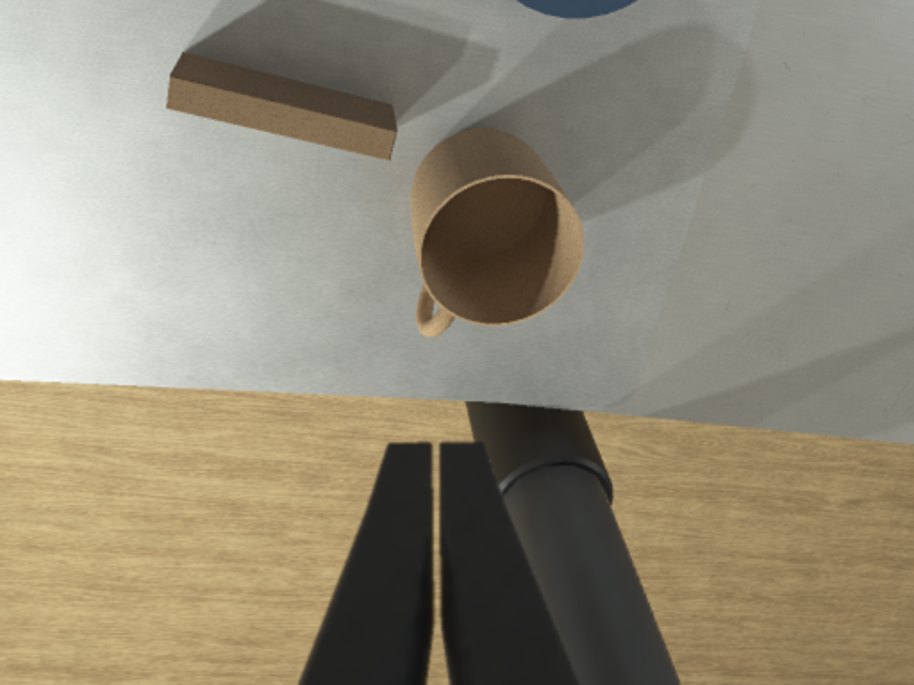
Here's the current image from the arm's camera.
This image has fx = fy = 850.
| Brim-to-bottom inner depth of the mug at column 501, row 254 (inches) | 3 |
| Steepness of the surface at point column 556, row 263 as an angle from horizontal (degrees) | 89 |
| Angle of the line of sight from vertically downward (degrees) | 34 |
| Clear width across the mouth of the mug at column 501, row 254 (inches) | 3 |
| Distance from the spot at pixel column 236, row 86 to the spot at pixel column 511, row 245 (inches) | 7 |
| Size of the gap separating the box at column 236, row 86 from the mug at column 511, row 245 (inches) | 1 |
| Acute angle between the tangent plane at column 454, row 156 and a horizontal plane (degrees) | 88 |
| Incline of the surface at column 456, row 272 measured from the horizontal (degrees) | 87 |
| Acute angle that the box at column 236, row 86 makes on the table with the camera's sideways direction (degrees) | 17 |
